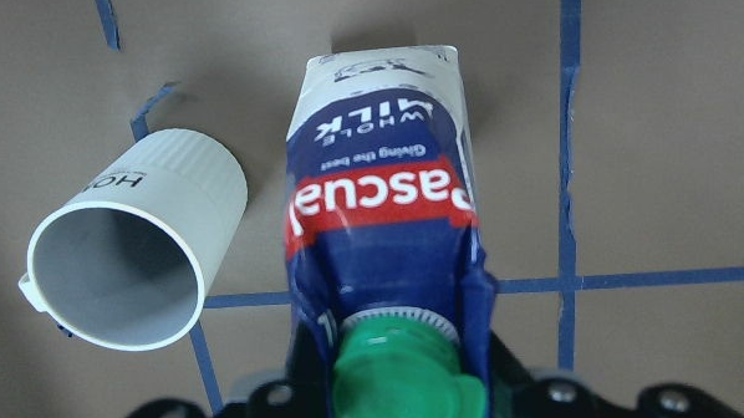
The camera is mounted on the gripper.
Input: I want to know the distance between the gripper fingertips and the cup. Measure in centimeters.
Output: 21.8 cm.
